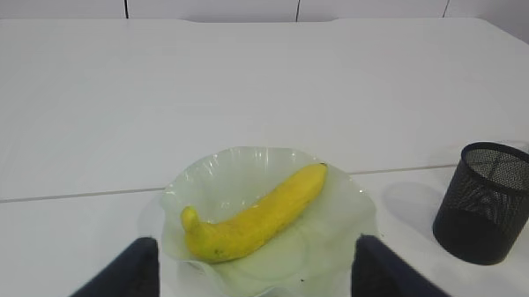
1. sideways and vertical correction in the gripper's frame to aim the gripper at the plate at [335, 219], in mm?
Right 91 mm and down 161 mm
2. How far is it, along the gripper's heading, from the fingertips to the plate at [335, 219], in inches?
12.4 in
